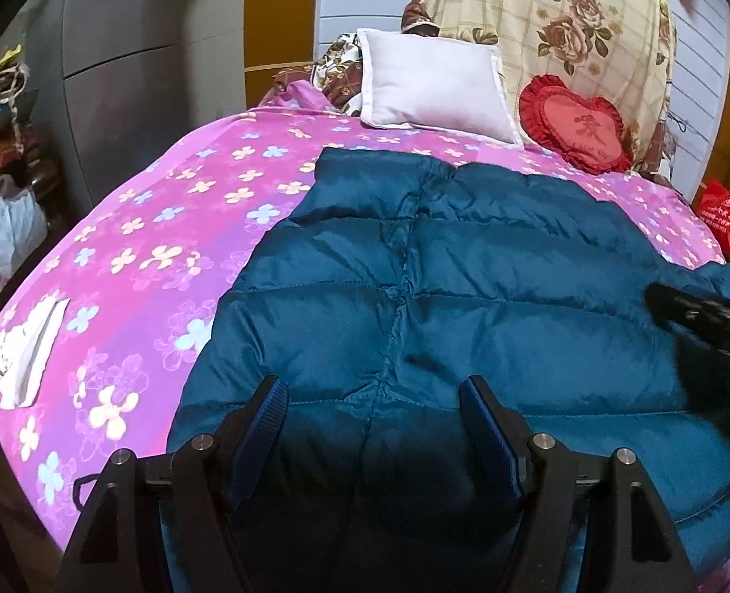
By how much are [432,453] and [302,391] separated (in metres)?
0.053

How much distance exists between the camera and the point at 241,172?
40.5 cm

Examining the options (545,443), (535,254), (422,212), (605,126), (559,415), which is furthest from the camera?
(605,126)

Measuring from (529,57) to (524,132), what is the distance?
0.277m

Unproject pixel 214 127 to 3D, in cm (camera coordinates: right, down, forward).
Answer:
(-30.6, -33.8, 49.4)

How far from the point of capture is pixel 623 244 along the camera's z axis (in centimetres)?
14.1

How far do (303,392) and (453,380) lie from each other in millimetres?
59

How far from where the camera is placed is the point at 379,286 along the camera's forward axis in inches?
5.53

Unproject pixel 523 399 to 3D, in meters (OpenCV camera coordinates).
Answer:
(0.062, 0.041, 0.104)

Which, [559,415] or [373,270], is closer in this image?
[559,415]

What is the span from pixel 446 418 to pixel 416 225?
0.102m

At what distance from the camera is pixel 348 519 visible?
0.263 feet

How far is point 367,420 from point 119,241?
0.370 metres

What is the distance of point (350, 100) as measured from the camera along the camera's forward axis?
721mm

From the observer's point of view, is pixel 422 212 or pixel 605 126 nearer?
pixel 422 212

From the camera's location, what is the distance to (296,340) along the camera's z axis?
119 mm

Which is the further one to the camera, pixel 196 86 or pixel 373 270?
pixel 196 86

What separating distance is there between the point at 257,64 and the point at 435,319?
1365mm

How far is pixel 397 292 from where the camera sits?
5.51 inches

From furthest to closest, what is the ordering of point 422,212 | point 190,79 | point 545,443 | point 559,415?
1. point 190,79
2. point 422,212
3. point 559,415
4. point 545,443

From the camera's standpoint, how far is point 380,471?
0.091 meters

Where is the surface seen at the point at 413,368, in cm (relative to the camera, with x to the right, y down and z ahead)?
(1.9, 2.9, 11.9)

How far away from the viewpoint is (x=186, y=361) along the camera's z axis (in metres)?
0.184
